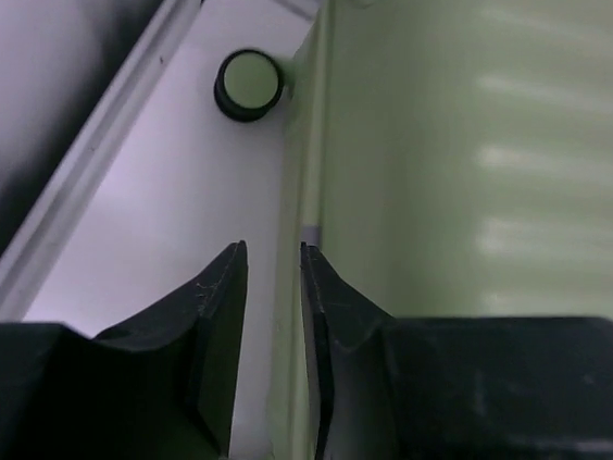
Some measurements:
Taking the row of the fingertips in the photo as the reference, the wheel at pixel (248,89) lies above it.
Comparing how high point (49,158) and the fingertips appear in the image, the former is higher.
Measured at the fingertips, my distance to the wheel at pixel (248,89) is 245 millimetres.
